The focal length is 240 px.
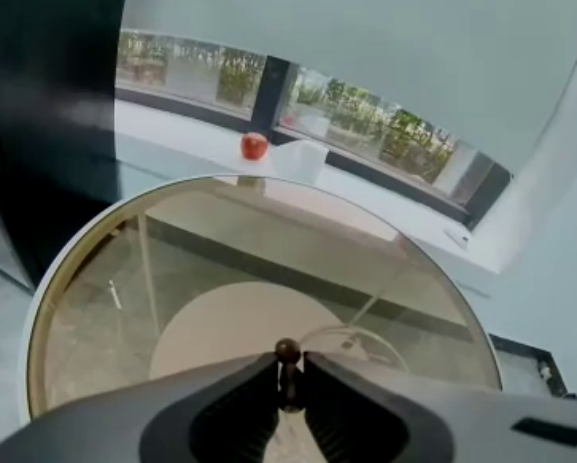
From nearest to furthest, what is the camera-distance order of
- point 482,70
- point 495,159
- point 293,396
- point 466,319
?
point 293,396 < point 466,319 < point 482,70 < point 495,159

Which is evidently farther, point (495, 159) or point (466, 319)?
point (495, 159)

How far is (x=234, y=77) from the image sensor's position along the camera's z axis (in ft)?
2.837

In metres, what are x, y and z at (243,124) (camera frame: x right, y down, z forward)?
(-0.163, -0.392, 0.836)

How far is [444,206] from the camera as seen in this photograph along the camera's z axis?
87.5cm

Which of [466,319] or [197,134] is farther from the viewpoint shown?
[197,134]

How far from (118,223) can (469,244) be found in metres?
1.008

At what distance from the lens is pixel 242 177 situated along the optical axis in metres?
0.464

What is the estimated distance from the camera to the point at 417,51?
0.539 meters

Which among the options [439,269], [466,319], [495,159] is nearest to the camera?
[466,319]

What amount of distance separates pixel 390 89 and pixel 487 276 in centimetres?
68.5

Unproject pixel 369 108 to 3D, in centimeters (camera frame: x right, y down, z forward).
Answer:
(30.7, -47.0, 83.7)

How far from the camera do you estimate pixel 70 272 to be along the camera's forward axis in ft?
0.672

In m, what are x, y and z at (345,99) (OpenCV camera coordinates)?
(0.214, -0.500, 0.832)

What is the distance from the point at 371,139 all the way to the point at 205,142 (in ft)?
2.054

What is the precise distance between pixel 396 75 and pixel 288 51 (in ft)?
1.035

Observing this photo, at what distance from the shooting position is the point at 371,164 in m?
0.875

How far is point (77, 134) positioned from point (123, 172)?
24.3 cm

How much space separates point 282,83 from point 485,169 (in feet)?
2.820

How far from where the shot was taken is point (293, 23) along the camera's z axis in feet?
1.818

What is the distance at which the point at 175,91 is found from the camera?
0.931m

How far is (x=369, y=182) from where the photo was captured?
0.874m

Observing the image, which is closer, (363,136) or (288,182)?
(288,182)
